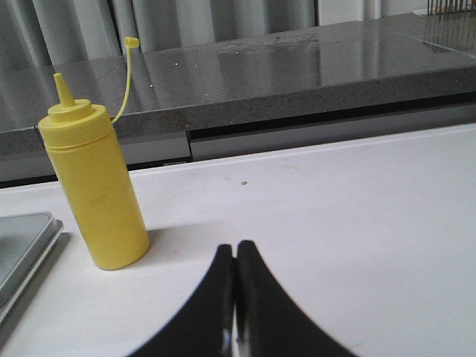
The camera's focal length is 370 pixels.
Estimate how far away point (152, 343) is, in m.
0.064
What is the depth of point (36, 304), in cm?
36.0
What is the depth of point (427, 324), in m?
0.283
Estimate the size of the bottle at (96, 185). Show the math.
Physical span ≈ 19.9 cm
Opposite edges: (57, 73), (124, 265)
Span in the image = √((124 - 57)² + (265 - 73)²) = 203 px
